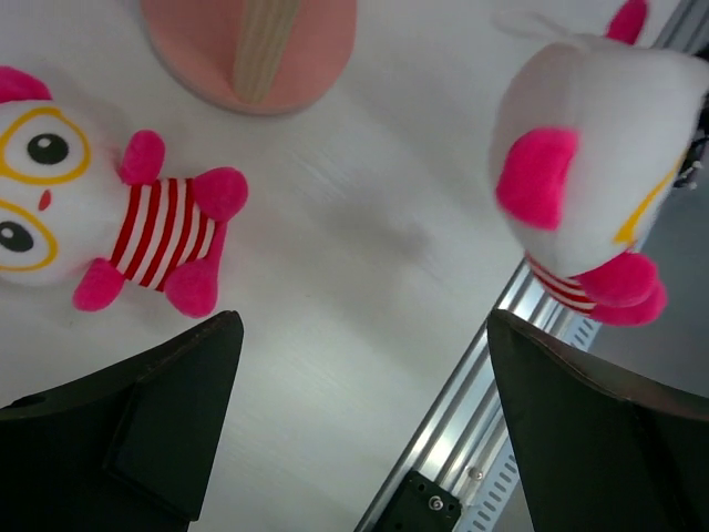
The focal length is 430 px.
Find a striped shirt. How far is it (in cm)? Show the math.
Location: (166, 233)
Opposite edges: (150, 287), (181, 179)
Span in pixels = sqrt((181 - 150)^2 + (287 - 179)^2) = 112 px
True span ≈ 8.0 cm
Distance = focal length * true span / span in pixels = 430 * 8.0 / 112 = 30.7 cm
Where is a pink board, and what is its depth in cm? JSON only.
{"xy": [193, 32], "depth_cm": 34.2}
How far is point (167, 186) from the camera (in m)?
0.30
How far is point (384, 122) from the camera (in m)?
0.42
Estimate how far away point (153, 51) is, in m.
0.35
